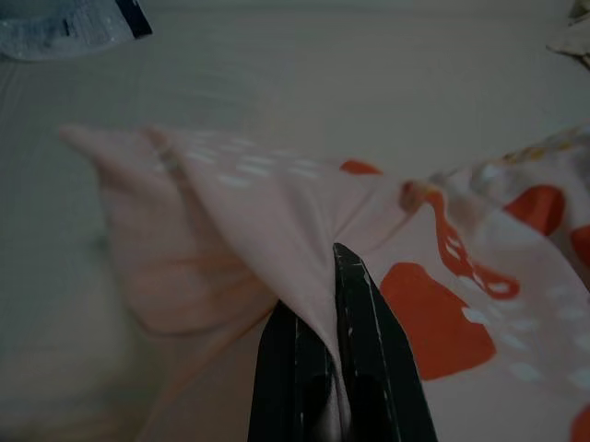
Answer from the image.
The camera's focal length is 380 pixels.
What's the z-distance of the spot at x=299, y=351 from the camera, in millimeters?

The spot at x=299, y=351 has a depth from the camera of 70 millimeters.

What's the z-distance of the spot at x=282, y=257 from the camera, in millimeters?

From the viewpoint of this photo, the spot at x=282, y=257 is 88 millimeters away.

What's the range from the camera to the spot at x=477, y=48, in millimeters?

The spot at x=477, y=48 appears at a camera distance of 846 millimeters.

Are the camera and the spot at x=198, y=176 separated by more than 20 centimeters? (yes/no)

No.

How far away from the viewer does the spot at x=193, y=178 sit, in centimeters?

The camera sees the spot at x=193, y=178 at a depth of 12.7 centimeters.

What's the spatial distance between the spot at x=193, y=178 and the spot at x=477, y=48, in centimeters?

The spot at x=193, y=178 and the spot at x=477, y=48 are 92.3 centimeters apart.

